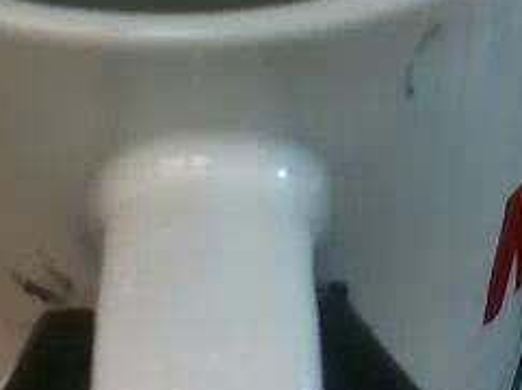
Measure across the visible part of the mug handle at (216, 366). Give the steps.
Physical size: about 1.6 cm
Edge pixels: (92, 366), (321, 366)
Size in pixels = 321 - 92 = 229 px
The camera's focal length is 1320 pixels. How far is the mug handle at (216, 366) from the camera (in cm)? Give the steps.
Distance = focal length * physical size / size in pixels = 1320 * 1.6 / 229 = 9.2 cm
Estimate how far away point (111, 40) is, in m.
0.102
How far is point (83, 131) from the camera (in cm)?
10.9
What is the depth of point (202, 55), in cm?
10.3
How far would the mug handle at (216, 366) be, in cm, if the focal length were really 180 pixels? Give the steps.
Distance = focal length * physical size / size in pixels = 180 * 1.6 / 229 = 1.3 cm
